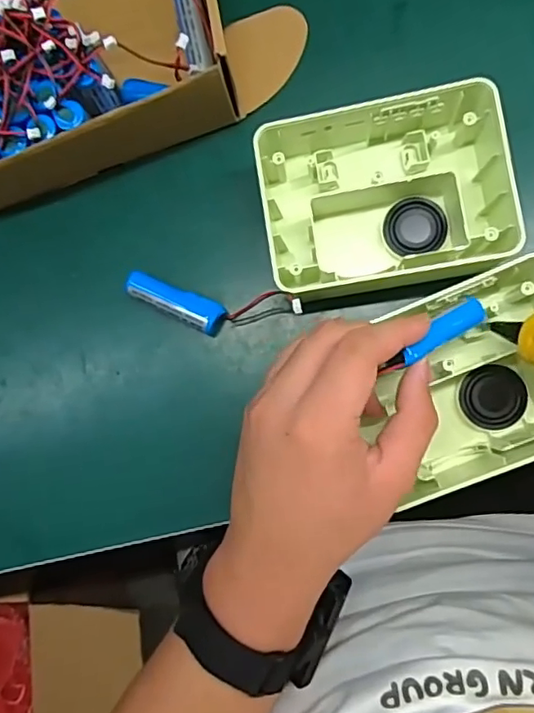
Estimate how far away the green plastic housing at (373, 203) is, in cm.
34.8
